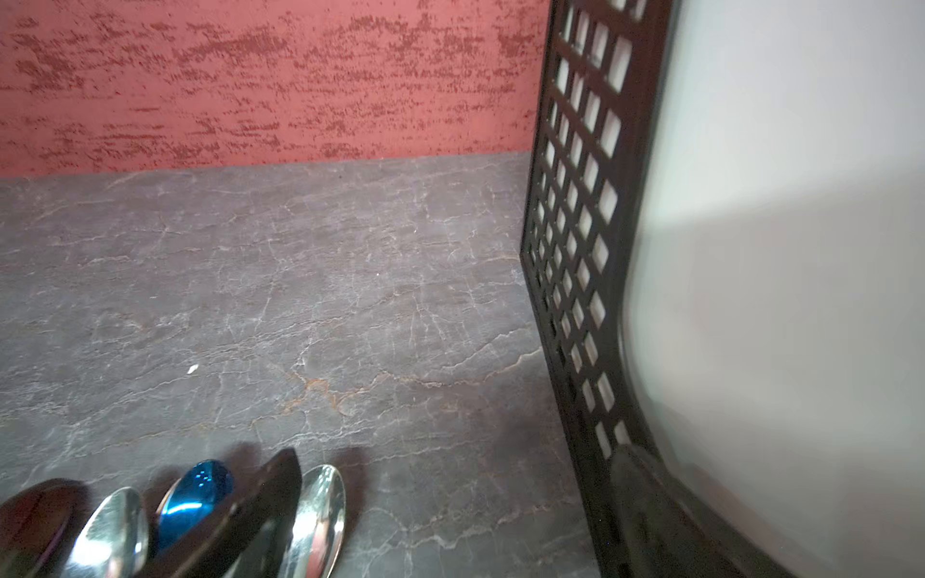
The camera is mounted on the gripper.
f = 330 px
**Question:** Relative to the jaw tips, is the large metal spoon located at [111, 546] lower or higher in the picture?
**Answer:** Lower

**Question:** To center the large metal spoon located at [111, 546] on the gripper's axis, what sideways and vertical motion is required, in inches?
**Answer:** Left by 6.6 inches, down by 3.5 inches

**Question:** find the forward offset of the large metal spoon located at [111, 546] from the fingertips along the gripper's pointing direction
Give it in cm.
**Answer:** 2.3 centimetres

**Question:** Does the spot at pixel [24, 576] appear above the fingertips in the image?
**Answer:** No

